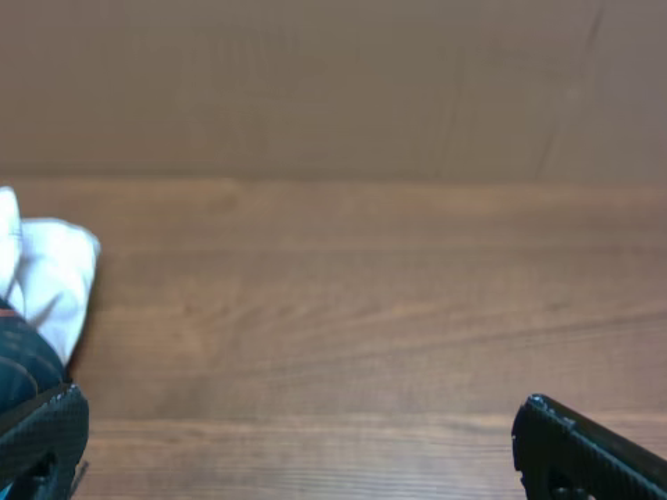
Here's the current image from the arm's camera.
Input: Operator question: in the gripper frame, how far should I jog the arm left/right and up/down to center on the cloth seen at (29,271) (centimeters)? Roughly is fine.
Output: It's 22 centimeters to the left and 10 centimeters down.
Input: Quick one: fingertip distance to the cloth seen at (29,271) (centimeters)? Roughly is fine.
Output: 35 centimeters away.
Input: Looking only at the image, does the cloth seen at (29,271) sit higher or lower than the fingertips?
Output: In the image, the cloth seen at (29,271) appears higher than the fingertips.
